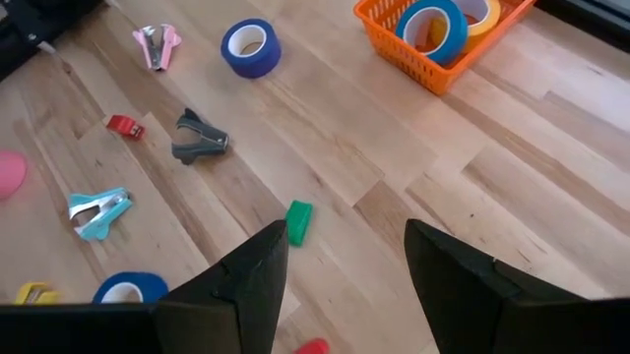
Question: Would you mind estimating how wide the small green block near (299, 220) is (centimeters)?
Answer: 2.2

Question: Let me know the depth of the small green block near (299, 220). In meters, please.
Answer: 0.276

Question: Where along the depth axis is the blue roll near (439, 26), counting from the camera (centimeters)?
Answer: 28.8

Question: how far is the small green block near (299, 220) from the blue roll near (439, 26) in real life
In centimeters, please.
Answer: 21.6

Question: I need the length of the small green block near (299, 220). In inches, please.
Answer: 1.5

